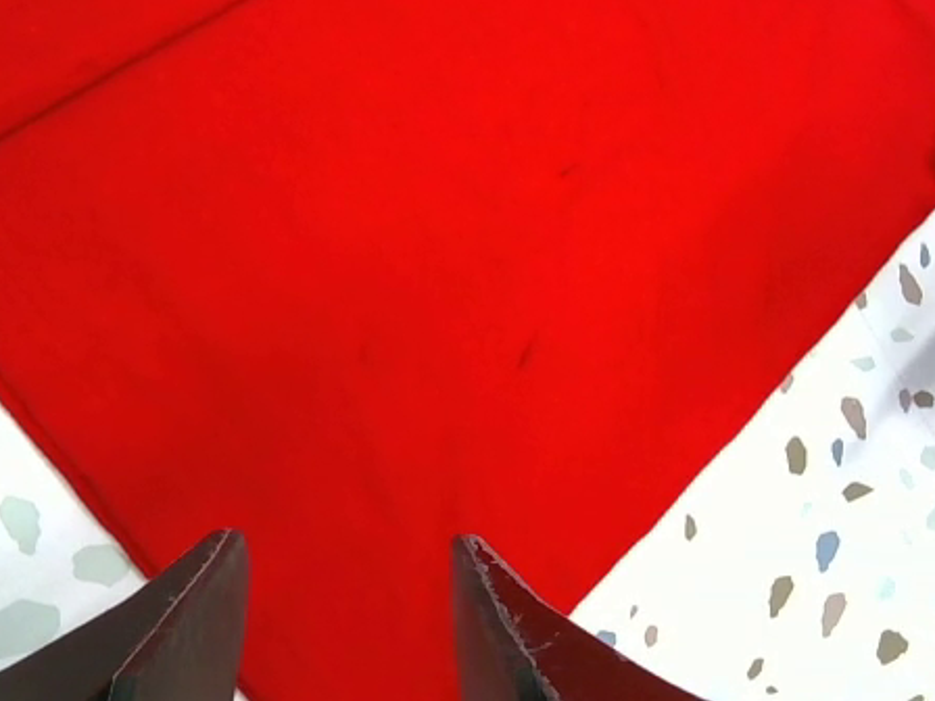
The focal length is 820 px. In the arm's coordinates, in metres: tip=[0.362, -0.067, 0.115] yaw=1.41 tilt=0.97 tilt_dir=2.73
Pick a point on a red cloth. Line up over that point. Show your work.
Red cloth: pixel (472, 211)
Spot straight below the gripper: (241, 523)
Error right in the picture ≈ 0.078 m
Error up in the picture ≈ 0.107 m
Picture right, in the arm's axes = (cos(yaw), sin(yaw)) = (cos(1.41), sin(1.41)) = (0.160, 0.987)
Picture up, in the arm's axes = (-sin(yaw), cos(yaw)) = (-0.987, 0.160)
Move = error right × picture right + error up × picture up = 0.078 × (0.160, 0.987) + 0.107 × (-0.987, 0.160) = (-0.093, 0.094) m
New position = tip + move = (0.362, -0.067) + (-0.093, 0.094) = (0.269, 0.027) m
Length of the move = √((-0.093)² + 0.094²) = 0.132 m
Lined up to begin with (within 0.02 m)? 0.132 ≥ 0.02, so no
